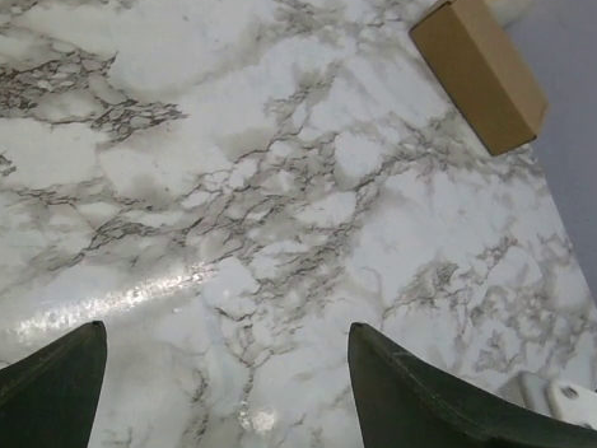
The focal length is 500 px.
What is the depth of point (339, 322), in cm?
37.2
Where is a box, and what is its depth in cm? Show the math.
Pixel: (465, 46)
Edge pixels: (436, 1), (527, 141)
Apparent size = √((527 − 436)² + (141 − 1)²) = 167 px
Actual size ≈ 18.5 cm
Depth = focal length × actual size ÷ apparent size = 500 × 18.5 ÷ 167 = 55.4 cm
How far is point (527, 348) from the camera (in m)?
0.53
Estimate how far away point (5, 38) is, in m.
0.28
